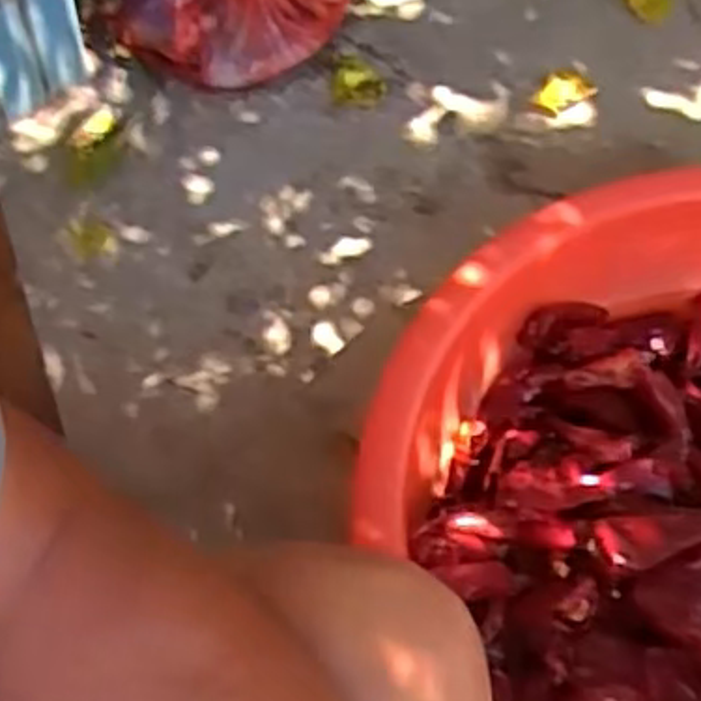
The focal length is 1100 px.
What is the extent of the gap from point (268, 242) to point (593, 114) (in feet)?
1.161

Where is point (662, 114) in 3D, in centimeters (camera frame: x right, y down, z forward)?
(31.5, -23.8, 110.4)

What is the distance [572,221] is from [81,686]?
564mm

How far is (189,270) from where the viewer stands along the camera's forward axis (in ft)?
3.380

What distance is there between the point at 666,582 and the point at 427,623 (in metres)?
0.293

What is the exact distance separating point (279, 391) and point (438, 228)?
0.756 feet

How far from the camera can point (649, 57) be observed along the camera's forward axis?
1.119m

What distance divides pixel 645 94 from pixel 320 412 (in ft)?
1.566

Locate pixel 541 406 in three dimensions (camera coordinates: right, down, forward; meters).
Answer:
(0.136, 0.040, 0.790)

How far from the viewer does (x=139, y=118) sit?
3.688 ft

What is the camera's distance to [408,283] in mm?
1022

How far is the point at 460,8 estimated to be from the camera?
3.917ft

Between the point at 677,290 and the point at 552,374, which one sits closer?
the point at 552,374

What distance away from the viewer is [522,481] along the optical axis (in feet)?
2.199

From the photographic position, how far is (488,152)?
3.619 ft

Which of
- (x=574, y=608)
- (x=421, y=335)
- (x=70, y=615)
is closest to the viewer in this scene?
(x=70, y=615)

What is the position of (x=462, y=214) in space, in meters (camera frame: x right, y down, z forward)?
(0.109, -0.133, 1.065)

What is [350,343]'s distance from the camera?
0.991 m

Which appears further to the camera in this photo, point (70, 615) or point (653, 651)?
point (653, 651)

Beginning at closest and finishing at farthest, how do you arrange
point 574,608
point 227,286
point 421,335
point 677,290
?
point 574,608, point 421,335, point 677,290, point 227,286

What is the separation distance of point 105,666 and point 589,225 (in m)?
0.582

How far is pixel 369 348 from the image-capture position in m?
0.990

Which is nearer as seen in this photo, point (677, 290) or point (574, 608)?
point (574, 608)
